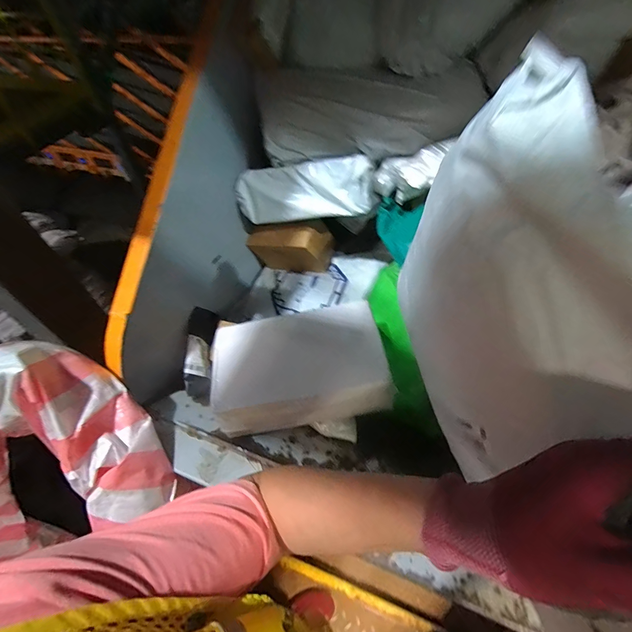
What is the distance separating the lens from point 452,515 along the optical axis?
0.19m

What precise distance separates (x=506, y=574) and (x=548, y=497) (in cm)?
4.1

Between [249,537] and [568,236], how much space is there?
0.995 ft

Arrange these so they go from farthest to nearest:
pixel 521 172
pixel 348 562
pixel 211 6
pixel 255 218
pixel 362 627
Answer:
pixel 348 562
pixel 362 627
pixel 255 218
pixel 211 6
pixel 521 172

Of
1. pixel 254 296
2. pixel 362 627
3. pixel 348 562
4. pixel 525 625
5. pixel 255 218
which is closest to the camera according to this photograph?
pixel 525 625

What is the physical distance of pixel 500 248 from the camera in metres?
0.23

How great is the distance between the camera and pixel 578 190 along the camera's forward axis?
0.18 m

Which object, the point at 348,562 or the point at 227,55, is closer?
the point at 227,55

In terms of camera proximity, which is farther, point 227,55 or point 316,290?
point 316,290

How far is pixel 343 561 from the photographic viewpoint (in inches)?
44.69

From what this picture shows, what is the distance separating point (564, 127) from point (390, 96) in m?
0.50

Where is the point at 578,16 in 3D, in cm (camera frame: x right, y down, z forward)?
(38.2, -43.7, 50.3)

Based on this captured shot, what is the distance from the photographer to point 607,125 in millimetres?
513

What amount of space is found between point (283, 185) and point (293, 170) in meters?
0.04

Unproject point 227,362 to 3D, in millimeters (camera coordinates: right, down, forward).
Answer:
(-145, 76, 564)

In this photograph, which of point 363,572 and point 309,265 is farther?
point 363,572

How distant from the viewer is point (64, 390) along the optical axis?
0.48 metres

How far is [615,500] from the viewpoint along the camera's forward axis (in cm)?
14.6

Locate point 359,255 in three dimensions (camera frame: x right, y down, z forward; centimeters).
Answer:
(10.0, -13.9, 79.3)

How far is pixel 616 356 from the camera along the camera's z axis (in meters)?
0.19

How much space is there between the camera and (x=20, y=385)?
429 millimetres

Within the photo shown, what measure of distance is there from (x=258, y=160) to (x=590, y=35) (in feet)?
1.92

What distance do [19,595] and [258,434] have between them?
1.359 ft
